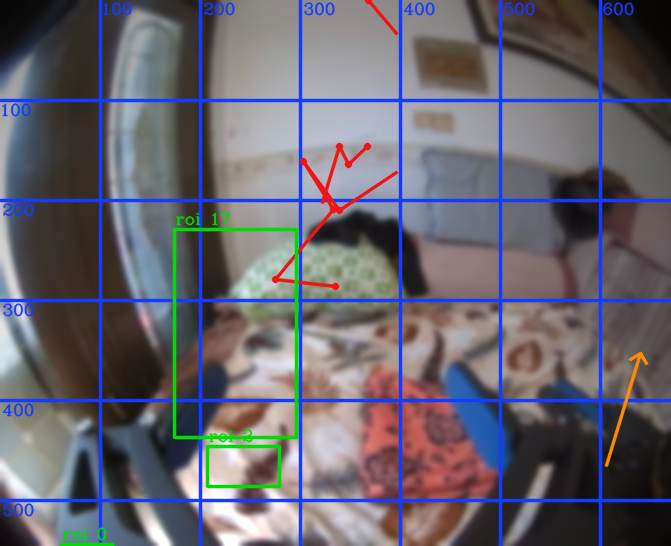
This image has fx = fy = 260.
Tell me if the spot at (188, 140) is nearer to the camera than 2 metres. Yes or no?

yes

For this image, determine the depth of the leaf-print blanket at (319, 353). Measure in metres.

about 0.663 metres

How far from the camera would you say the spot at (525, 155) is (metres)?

about 0.812 metres

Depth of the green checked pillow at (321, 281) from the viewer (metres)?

about 0.758 metres

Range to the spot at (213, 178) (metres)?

about 1.093 metres

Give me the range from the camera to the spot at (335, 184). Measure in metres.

about 1.098 metres

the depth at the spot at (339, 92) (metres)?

about 0.918 metres

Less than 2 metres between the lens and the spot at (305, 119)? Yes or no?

yes

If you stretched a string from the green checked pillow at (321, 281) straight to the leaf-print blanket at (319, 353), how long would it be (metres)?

about 0.212 metres

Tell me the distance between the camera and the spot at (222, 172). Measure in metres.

about 1.158 metres

